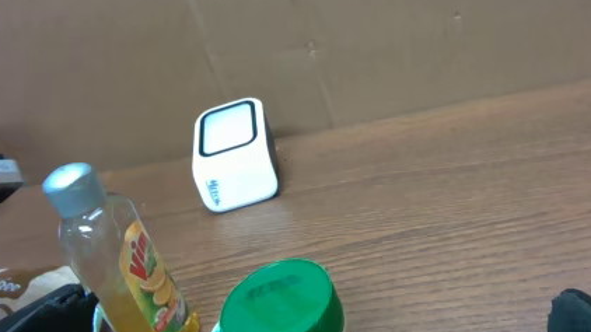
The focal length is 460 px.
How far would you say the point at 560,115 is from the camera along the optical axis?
48.5cm

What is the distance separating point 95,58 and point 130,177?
18.9 centimetres

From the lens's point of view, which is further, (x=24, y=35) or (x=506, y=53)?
(x=24, y=35)

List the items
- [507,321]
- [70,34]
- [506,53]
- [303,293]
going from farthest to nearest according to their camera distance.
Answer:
1. [70,34]
2. [506,53]
3. [507,321]
4. [303,293]

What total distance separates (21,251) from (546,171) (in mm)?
642

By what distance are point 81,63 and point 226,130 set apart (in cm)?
31.2

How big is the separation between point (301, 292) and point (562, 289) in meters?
0.180

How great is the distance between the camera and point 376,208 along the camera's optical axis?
0.448 m

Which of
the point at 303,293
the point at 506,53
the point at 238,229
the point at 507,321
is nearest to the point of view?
the point at 303,293

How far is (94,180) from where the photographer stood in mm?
308

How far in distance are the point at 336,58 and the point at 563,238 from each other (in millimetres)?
372

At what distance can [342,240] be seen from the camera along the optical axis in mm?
421

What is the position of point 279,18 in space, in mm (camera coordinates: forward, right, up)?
(598, -20, 195)

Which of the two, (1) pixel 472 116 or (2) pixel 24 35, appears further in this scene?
(2) pixel 24 35

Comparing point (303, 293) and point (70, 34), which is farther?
point (70, 34)

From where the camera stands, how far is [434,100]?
1.978 ft

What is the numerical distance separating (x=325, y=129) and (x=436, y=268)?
0.344m

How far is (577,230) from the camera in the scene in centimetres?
33.4

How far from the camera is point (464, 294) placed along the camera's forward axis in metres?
0.320

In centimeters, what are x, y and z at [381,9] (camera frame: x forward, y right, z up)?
(55.8, 11.0, 19.8)

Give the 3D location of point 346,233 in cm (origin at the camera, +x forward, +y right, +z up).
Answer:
(43.1, 4.9, -6.3)

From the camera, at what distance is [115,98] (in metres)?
0.731

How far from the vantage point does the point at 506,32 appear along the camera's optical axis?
535 millimetres
